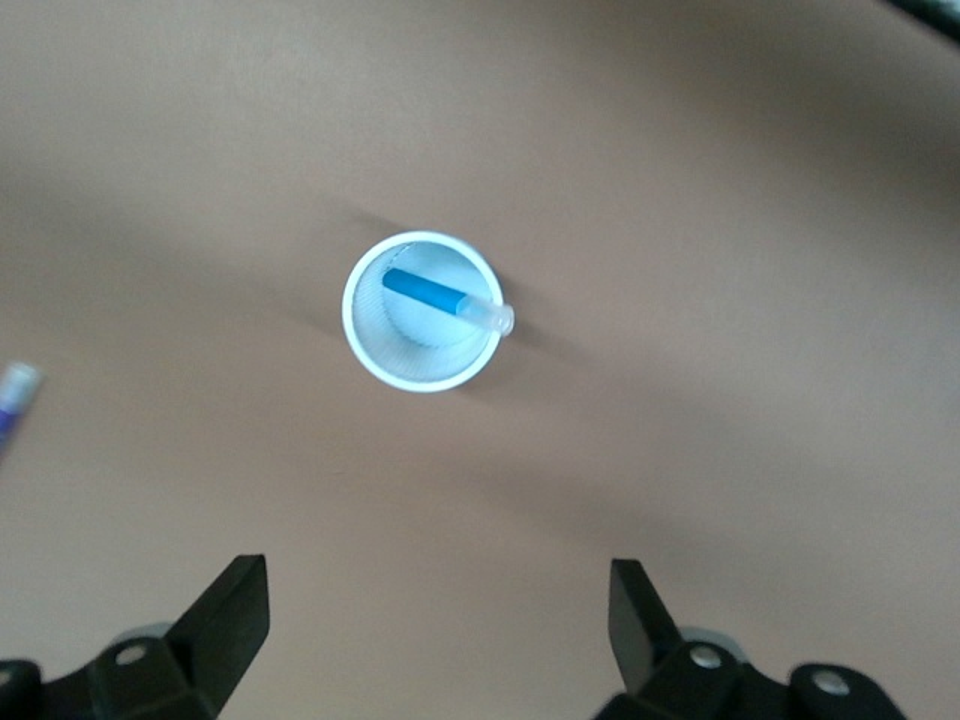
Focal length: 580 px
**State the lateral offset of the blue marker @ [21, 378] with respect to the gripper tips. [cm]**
33.2 cm left to line up with the blue marker @ [21, 378].

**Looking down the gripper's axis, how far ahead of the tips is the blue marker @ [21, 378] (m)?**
About 0.273 m.

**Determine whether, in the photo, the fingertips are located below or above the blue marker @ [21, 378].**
The fingertips appear below the blue marker @ [21, 378] in the photo.

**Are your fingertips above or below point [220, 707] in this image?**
The fingertips appear above point [220, 707] in the image.

